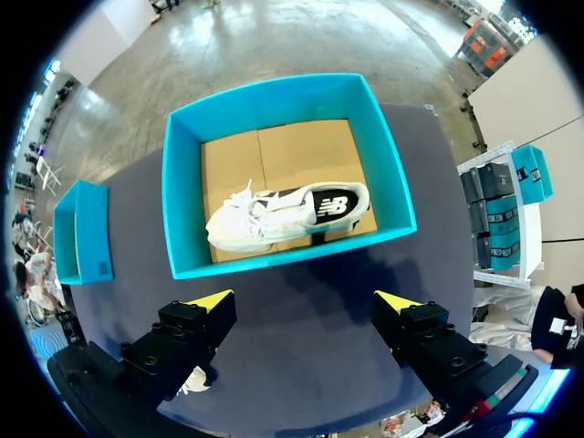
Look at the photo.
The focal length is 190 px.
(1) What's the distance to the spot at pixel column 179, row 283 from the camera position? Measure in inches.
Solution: 14.4
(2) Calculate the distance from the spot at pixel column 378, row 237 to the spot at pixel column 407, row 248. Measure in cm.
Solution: 19.8
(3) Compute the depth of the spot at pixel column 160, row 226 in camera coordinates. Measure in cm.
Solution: 37.3
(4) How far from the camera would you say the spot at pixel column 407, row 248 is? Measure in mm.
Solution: 388
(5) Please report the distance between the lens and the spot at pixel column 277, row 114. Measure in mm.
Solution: 353
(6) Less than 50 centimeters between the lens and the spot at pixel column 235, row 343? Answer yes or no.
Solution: Yes.
